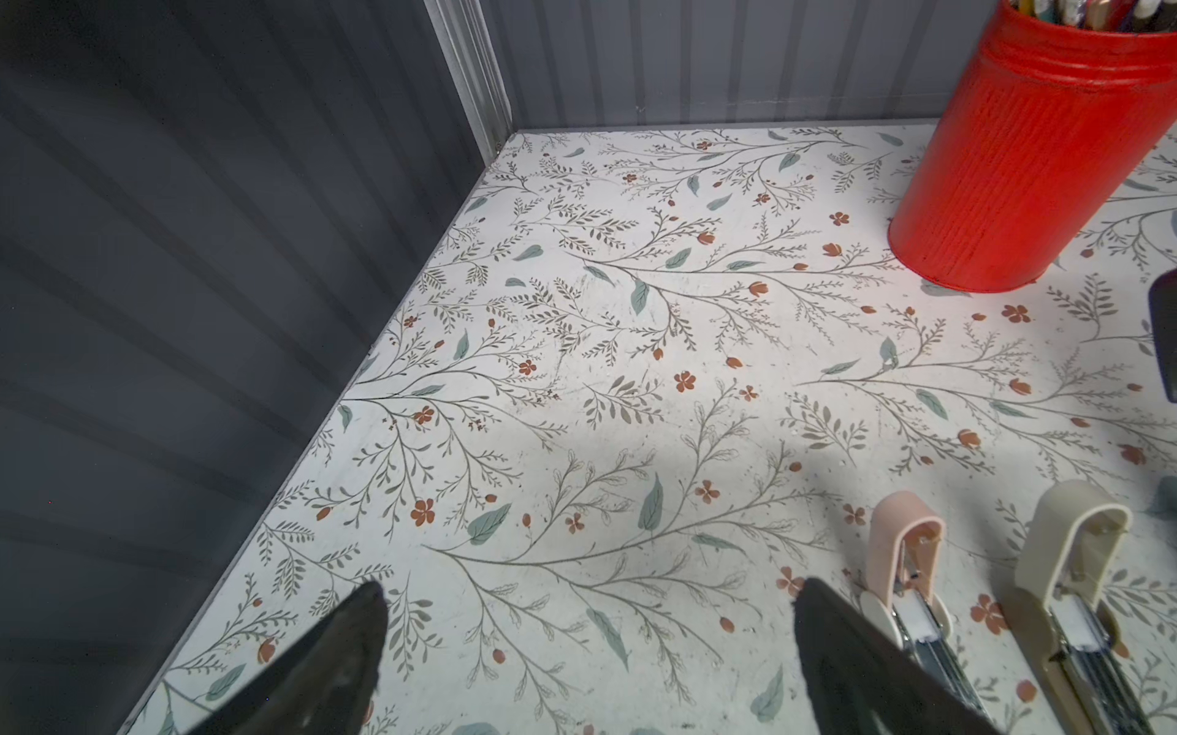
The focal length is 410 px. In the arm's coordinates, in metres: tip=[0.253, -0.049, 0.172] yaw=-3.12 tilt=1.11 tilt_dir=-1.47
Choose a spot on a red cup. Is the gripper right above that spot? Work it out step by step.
Red cup: pixel (1031, 160)
Going straight down, the gripper lands at: (635, 656)
Gap right in the image ≈ 0.253 m
Gap up in the image ≈ 0.215 m
Image right, in the arm's axes = (cos(yaw), sin(yaw)) = (cos(-3.12), sin(-3.12)) = (-1.000, -0.022)
Image up, in the arm's axes = (-sin(yaw), cos(yaw)) = (0.022, -1.000)
Move = gap right · image right + gap up · image up = 0.253 · (-1.000, -0.022) + 0.215 · (0.022, -1.000) = (-0.248, -0.221) m
Goal = tip + move = (0.253, -0.049) + (-0.248, -0.221) = (0.005, -0.270) m
Distance to move = √((-0.248)² + (-0.221)²) = 0.332 m
Lined up (within 0.02 m)? 0.332 ≥ 0.02, so no
